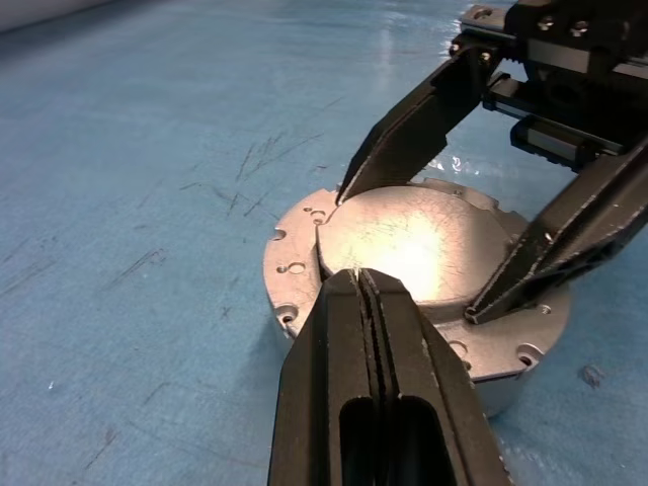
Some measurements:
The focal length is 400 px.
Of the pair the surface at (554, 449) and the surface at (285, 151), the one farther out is the surface at (285, 151).
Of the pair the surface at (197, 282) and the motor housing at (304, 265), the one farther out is the surface at (197, 282).
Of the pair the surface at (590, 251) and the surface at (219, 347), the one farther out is the surface at (219, 347).
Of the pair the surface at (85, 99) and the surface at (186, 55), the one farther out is the surface at (186, 55).
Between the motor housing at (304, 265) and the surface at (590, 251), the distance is 3.1 in.
